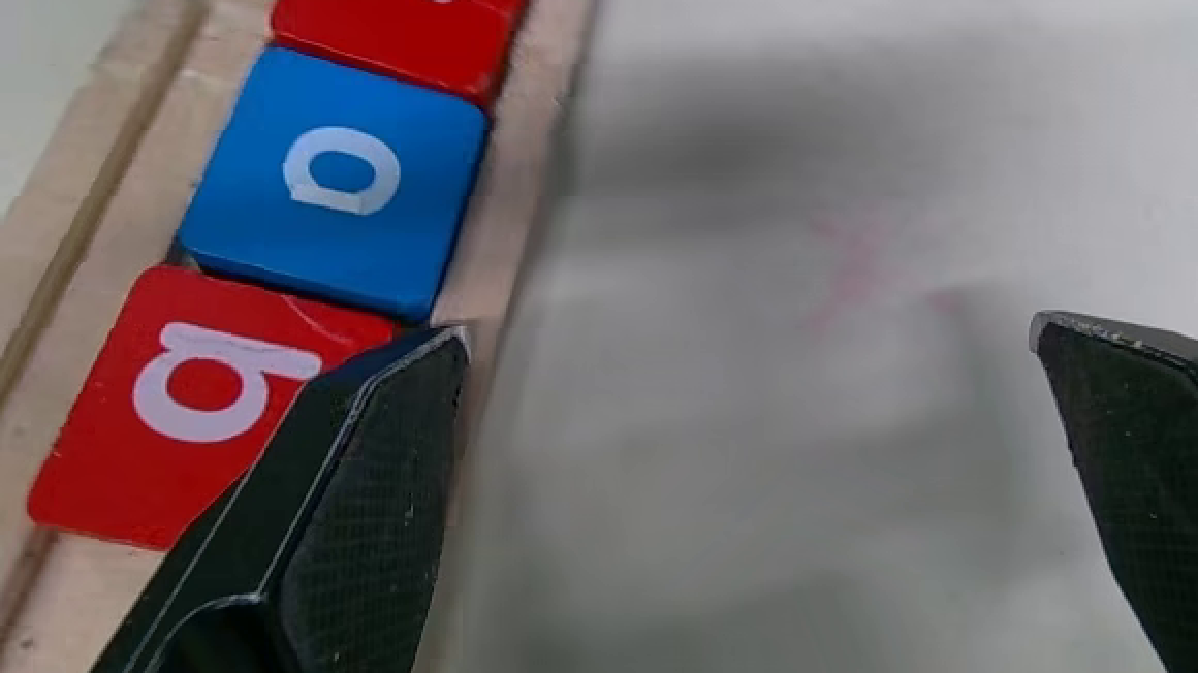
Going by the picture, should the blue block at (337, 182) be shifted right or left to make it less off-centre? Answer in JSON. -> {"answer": "right"}
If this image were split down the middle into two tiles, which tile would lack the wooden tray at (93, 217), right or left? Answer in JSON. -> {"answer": "right"}
